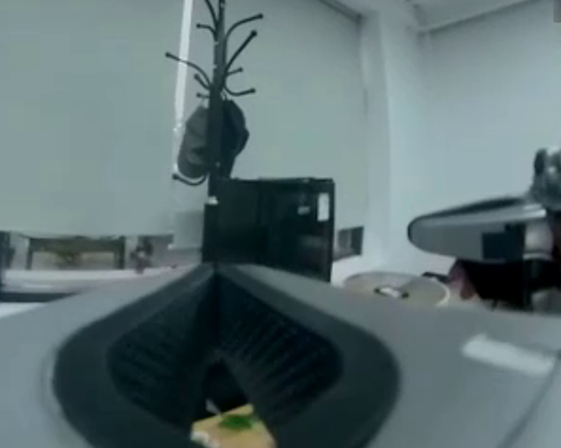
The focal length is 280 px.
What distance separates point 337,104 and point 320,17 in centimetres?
70.3

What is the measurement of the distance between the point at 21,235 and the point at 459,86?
12.286 feet

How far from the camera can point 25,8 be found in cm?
64.2

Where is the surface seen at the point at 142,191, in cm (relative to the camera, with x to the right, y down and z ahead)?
(-62.6, -12.3, 121.6)

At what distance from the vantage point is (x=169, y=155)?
1267 mm

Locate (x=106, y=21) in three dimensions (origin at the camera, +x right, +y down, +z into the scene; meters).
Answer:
(-0.771, -0.897, 0.905)

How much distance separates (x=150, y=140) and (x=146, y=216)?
1.188 ft

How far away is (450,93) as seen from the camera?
272.6 cm

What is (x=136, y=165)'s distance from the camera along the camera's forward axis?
117.0 cm

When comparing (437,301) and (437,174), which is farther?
(437,174)

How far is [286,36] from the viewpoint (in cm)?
164.9

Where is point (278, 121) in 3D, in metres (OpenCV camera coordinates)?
(0.006, -0.614, 1.692)

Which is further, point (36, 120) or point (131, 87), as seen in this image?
point (131, 87)

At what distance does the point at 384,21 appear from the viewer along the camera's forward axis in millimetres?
2167

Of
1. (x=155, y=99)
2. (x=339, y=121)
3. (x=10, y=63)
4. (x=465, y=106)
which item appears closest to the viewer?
(x=10, y=63)

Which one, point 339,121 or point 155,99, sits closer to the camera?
point 155,99

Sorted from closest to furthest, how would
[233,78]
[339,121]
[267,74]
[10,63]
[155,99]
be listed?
[10,63] < [155,99] < [233,78] < [267,74] < [339,121]

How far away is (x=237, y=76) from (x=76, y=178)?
101.9cm

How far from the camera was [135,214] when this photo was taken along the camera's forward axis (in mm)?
1215

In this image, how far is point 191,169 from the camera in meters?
0.951

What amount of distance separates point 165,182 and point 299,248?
689 millimetres

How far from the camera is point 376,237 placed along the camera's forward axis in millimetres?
2519

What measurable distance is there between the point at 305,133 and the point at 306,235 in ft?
3.180
